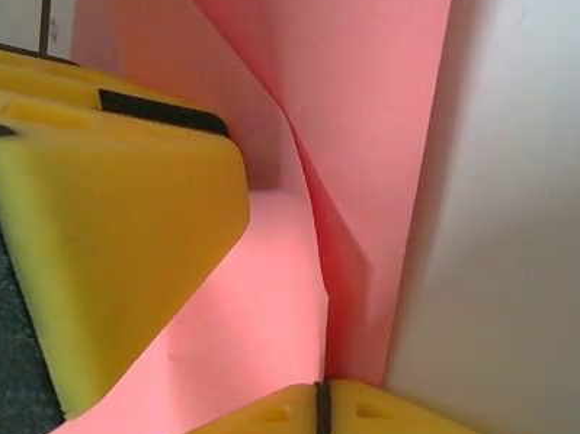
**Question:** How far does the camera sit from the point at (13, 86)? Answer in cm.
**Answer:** 9

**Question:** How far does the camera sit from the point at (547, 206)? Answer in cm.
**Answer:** 7

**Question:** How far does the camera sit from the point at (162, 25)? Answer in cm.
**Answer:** 11

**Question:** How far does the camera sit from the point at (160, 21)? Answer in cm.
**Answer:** 11

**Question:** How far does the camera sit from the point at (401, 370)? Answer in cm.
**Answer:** 9

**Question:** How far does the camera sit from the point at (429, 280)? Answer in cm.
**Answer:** 8

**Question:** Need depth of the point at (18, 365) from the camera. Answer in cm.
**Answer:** 7

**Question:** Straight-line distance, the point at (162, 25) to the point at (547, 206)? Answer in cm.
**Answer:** 8

